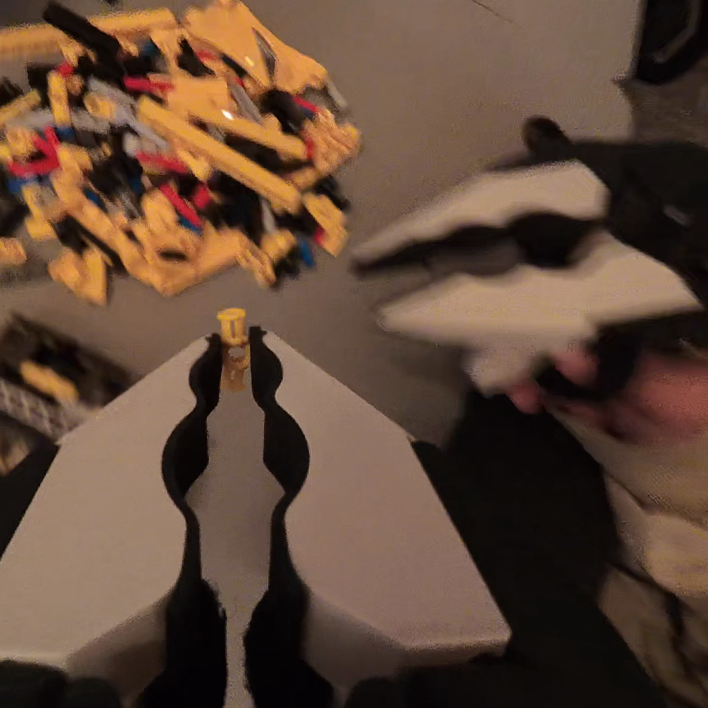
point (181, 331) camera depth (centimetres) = 27
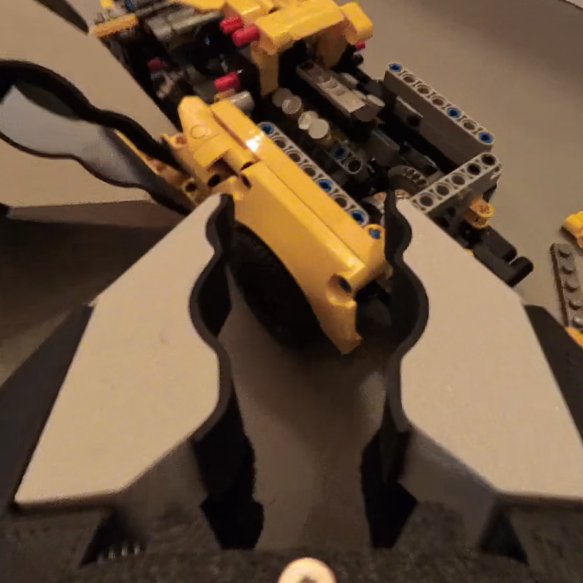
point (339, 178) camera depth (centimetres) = 18
